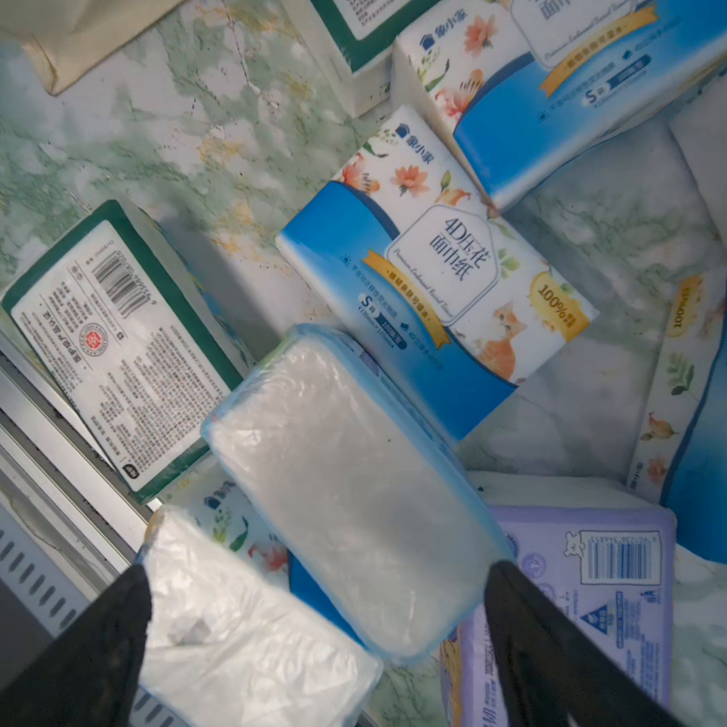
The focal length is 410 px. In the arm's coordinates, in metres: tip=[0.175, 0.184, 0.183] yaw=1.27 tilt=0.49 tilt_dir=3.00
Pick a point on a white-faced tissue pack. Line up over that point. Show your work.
White-faced tissue pack: pixel (345, 490)
Going straight down, the gripper lands at: (319, 522)
Error right in the image ≈ 0.008 m
Error up in the image ≈ 0.010 m
Image right, in the arm's axes = (cos(yaw), sin(yaw)) = (cos(1.27), sin(1.27)) = (0.296, 0.955)
Image up, in the arm's axes = (-sin(yaw), cos(yaw)) = (-0.955, 0.296)
Move = error right × image right + error up × image up = 0.008 × (0.296, 0.955) + 0.010 × (-0.955, 0.296) = (-0.007, 0.011) m
Goal = tip + move = (0.175, 0.184) + (-0.007, 0.011) = (0.168, 0.195) m
Distance to move = √((-0.007)² + 0.011²) = 0.013 m
Lined up to begin with (within 0.02 m)? 0.013 < 0.02, so yes
